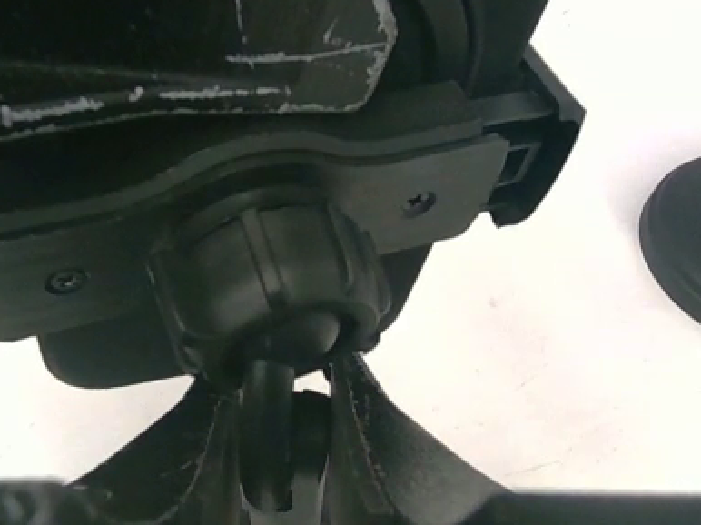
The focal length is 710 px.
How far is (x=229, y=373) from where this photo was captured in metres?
0.103

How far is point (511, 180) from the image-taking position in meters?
0.124

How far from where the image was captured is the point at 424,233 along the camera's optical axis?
117mm

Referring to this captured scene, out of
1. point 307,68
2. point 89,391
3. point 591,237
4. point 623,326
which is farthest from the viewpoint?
point 591,237

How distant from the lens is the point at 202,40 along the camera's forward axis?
72 millimetres

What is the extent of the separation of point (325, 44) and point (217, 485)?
53mm

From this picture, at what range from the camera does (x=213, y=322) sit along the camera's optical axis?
93mm

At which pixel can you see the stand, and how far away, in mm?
(115, 217), 88 mm

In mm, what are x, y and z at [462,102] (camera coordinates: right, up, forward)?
(16, 23, 106)

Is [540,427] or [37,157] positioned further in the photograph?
[540,427]

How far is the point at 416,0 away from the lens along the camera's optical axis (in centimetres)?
9.8

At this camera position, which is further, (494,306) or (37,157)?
(494,306)

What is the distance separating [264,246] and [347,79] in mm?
24

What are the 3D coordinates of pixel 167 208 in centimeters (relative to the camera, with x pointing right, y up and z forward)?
(-2.4, 0.7, 9.1)

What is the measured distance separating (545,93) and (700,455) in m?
0.238

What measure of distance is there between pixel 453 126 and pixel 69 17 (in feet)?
0.185

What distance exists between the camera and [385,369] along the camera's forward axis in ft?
1.017

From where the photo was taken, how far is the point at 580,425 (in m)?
0.301
